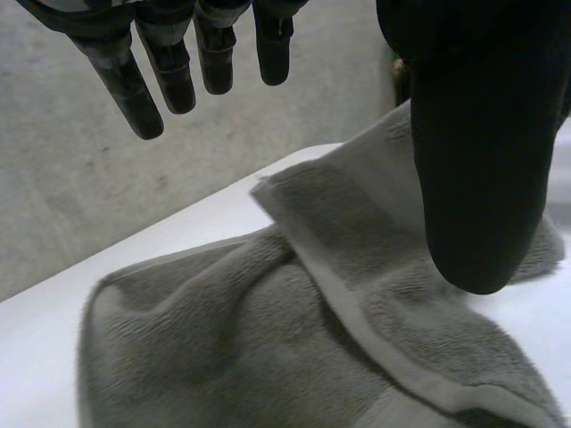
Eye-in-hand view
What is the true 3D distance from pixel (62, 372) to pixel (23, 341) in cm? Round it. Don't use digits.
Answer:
twelve centimetres
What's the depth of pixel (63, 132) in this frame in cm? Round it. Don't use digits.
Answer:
fifty-nine centimetres
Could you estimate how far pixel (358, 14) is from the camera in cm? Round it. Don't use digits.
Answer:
one hundred thirteen centimetres
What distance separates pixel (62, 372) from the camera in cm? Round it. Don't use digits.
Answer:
thirty-three centimetres
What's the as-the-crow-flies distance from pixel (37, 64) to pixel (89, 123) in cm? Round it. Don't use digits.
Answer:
eleven centimetres
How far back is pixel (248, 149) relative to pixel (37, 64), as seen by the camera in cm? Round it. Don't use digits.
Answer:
thirty-one centimetres
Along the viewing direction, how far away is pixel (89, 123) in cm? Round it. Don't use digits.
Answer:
sixty-two centimetres
